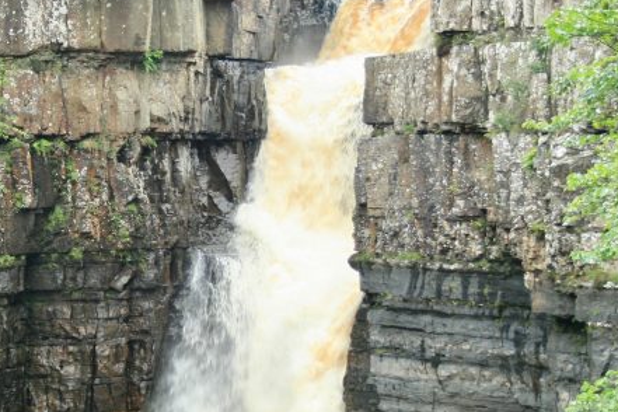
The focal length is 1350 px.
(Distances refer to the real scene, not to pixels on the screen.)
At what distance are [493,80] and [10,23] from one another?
12.5m

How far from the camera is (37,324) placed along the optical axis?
33.1 m

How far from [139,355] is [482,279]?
937cm

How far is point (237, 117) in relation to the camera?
119 feet

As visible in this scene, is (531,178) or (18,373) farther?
(18,373)

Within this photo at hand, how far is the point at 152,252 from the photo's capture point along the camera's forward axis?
3386 centimetres

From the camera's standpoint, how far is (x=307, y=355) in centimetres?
3248

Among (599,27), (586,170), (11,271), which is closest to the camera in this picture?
(599,27)

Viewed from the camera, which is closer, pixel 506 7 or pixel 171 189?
pixel 506 7

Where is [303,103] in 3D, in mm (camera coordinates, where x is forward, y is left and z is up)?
(35727, 161, 2718)

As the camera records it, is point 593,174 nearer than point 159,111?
Yes

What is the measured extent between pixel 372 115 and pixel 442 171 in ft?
7.48

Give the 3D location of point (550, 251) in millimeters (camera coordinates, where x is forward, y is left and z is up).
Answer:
(26933, -4691, -896)

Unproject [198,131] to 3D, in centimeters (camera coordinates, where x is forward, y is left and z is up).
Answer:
(3538, 292, 198)

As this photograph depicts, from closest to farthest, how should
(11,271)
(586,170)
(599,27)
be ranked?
(599,27), (586,170), (11,271)

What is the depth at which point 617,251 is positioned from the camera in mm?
18495

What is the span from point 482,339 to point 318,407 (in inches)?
191

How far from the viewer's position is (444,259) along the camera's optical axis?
97.0ft

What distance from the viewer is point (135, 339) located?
110ft

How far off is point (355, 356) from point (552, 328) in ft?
17.4

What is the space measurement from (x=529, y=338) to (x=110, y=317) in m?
10.7

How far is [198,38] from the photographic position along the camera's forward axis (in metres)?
35.1

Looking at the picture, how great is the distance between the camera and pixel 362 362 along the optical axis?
3079cm
